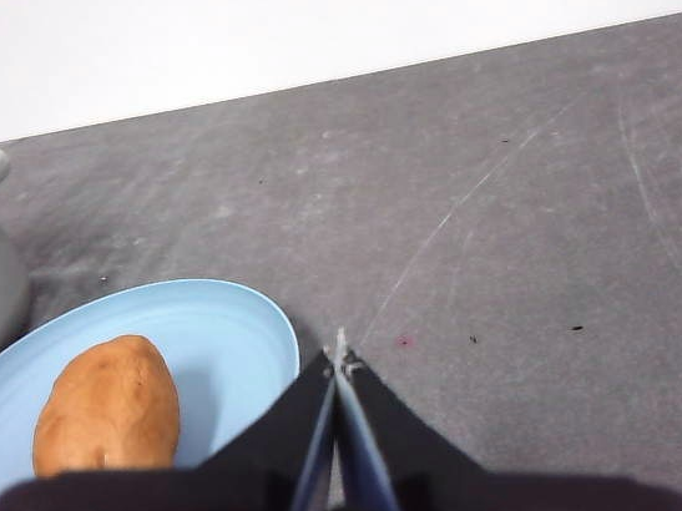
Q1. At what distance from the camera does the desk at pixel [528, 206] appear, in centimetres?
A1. Somewhere near 39.8 centimetres.

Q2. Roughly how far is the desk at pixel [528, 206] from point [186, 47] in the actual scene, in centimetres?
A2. About 54.8 centimetres.

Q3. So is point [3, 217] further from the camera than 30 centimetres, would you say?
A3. yes

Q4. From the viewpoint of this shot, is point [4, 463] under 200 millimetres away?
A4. no

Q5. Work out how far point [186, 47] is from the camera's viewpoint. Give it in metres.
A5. Roughly 0.753 metres.

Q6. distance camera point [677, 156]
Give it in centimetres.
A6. That's 41.2 centimetres.

